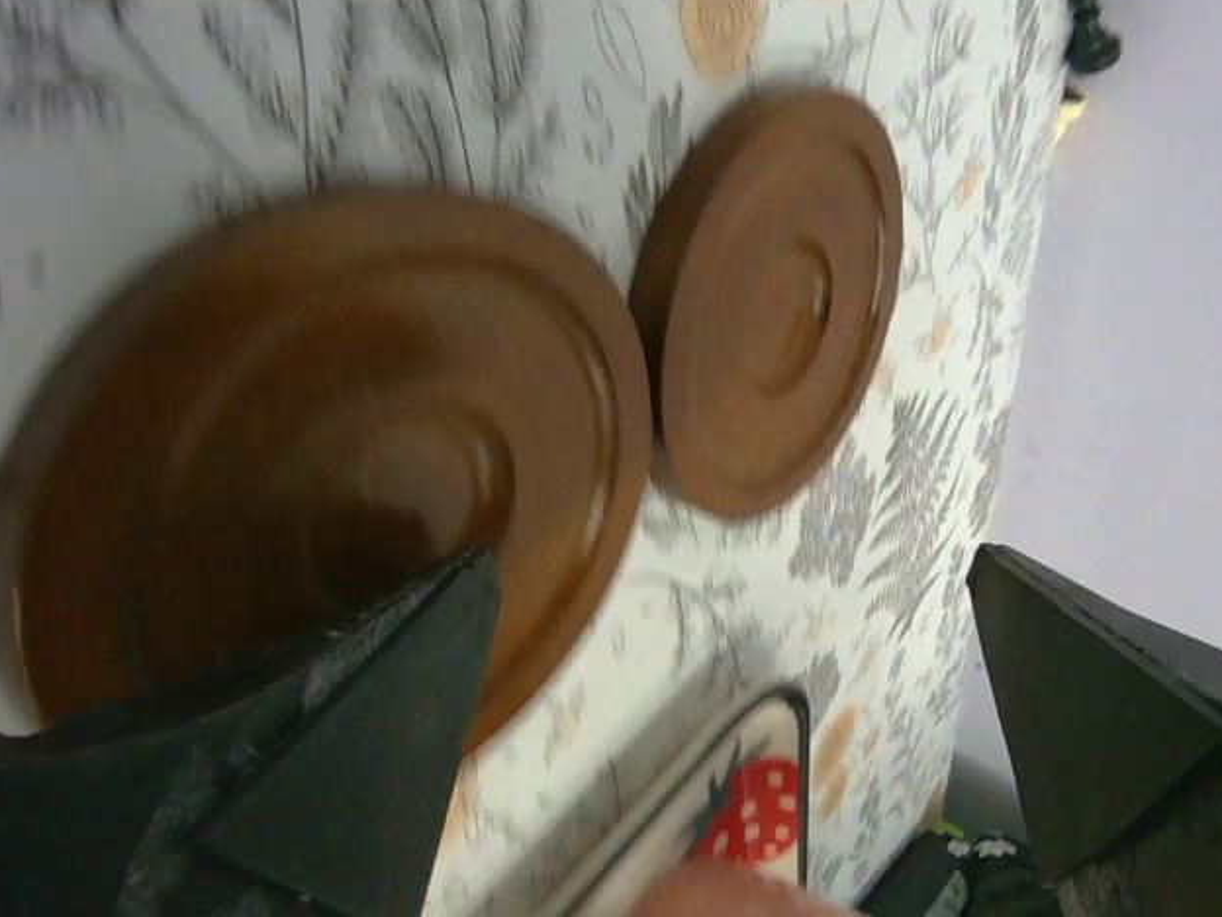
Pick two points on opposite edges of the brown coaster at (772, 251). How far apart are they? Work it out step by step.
Real size ~ 10.1 cm
Edges: (702, 506), (821, 91)
Size in the image = sqrt((821 - 702)**2 + (506 - 91)**2) = 432 px
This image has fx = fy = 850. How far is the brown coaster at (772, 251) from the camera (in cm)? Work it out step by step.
Depth = focal length * real size / size in the image = 850 * 10.1 / 432 = 19.9 cm
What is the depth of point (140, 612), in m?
0.107
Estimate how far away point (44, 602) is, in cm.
9.9
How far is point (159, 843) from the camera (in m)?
0.063
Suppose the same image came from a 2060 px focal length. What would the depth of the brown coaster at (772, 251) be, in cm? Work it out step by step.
Depth = focal length * real size / size in the image = 2060 * 10.1 / 432 = 48.2 cm
